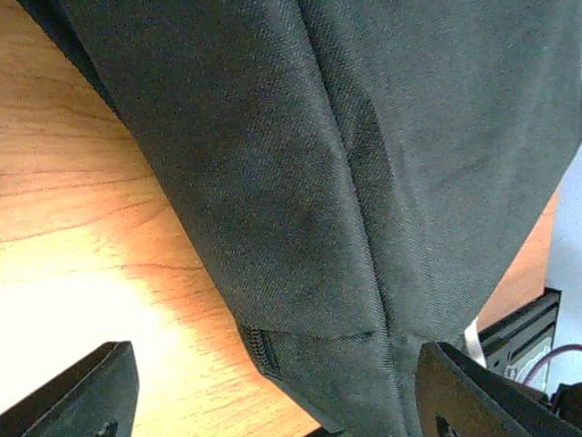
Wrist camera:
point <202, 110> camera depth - 10.5 cm.
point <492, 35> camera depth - 12.7 cm.
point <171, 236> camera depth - 18.0 cm.
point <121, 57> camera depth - 10.7 cm.
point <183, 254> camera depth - 18.6 cm.
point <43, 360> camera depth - 15.1 cm.
